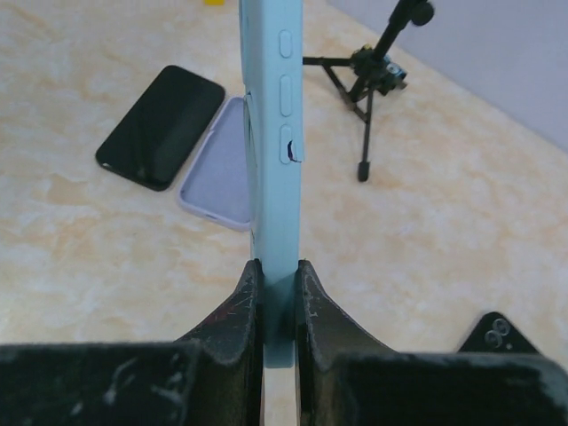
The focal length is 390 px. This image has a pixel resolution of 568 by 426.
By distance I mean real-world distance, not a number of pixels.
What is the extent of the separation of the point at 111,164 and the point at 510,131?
528 mm

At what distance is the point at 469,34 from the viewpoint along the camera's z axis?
1.684ft

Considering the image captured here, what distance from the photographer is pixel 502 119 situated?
55.5 cm

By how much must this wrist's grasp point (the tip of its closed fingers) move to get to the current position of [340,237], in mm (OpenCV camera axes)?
(56, 3, 232)

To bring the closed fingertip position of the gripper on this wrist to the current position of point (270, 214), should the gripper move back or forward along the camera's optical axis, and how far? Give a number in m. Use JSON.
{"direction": "back", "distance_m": 0.029}

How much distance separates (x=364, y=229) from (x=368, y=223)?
0.01 m

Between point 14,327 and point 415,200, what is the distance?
0.39 m

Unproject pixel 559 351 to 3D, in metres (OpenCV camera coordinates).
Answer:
(0.286, 0.143, 0.385)

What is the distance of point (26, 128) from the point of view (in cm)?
34.7

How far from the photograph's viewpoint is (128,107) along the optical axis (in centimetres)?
38.7

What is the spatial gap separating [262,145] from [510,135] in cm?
54.8

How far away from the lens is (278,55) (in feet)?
0.35

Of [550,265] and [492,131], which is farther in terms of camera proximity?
[492,131]

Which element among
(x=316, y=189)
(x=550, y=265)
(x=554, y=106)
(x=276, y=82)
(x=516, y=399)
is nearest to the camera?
(x=516, y=399)

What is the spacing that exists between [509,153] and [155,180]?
46.5 cm

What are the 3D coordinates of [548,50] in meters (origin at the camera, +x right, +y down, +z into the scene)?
(0.340, -0.209, 0.479)

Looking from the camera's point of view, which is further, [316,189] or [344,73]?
[344,73]

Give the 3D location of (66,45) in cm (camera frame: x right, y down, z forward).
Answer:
(-22.7, -17.5, 40.4)

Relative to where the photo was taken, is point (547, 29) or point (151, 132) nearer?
point (151, 132)

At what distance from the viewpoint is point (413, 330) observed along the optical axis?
353mm

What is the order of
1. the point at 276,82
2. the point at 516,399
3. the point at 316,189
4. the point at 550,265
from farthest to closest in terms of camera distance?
the point at 550,265, the point at 316,189, the point at 276,82, the point at 516,399

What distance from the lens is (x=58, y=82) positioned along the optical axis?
0.38 meters

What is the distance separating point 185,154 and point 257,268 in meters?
0.27

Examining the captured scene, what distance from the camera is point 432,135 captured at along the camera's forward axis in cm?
49.4

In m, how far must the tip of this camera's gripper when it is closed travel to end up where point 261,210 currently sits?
0.04

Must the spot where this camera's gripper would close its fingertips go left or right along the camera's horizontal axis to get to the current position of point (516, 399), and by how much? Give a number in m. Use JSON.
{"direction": "right", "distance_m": 0.020}

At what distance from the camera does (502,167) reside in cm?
50.1
